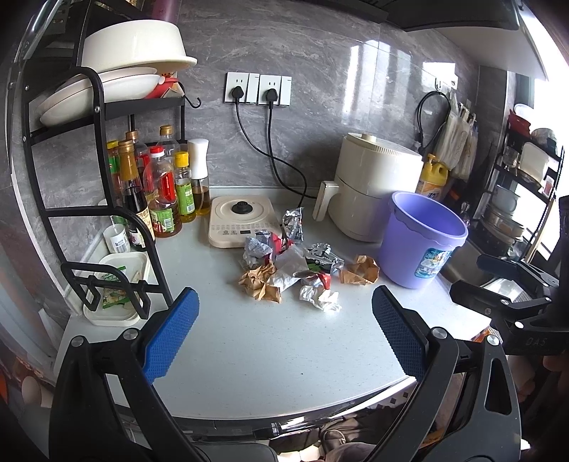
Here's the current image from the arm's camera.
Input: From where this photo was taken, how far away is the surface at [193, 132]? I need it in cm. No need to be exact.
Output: 53
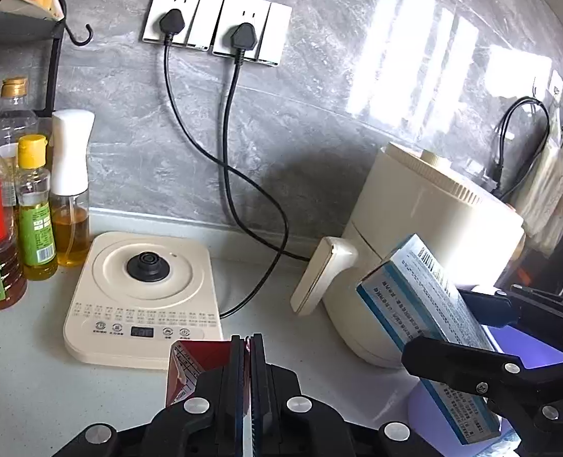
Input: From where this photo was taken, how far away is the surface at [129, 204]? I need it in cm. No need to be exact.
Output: 43
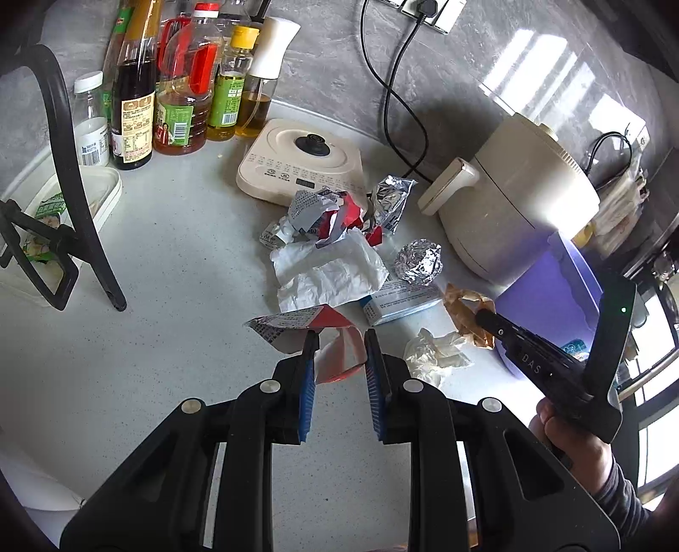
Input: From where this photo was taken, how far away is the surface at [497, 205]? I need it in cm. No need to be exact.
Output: 32
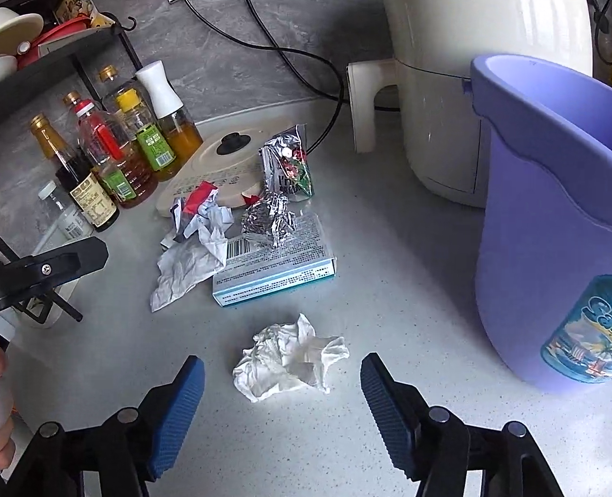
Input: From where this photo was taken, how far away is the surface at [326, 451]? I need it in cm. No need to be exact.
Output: 15
